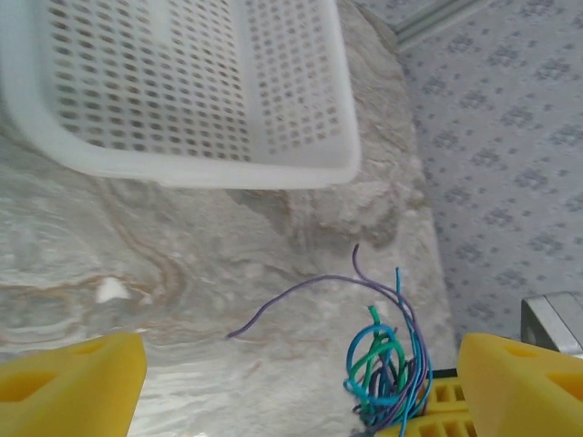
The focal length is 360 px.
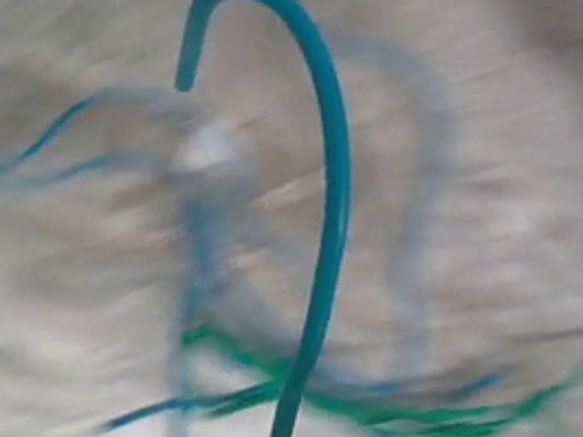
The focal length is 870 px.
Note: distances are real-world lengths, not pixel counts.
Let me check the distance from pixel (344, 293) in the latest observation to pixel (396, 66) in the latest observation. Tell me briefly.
About 0.083 m.
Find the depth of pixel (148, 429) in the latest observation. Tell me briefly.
0.258 m, roughly.
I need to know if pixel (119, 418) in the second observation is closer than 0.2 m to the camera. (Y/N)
N
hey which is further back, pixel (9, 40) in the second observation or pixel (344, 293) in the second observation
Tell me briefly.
Pixel (344, 293) in the second observation, by depth.
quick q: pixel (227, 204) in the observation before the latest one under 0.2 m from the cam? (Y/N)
N
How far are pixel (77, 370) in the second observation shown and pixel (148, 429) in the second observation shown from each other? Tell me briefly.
About 0.029 m, straight-line.
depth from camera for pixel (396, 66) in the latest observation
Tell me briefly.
Looks like 0.308 m.
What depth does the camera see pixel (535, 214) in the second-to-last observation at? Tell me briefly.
Depth: 0.623 m.
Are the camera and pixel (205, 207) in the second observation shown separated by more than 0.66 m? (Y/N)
N
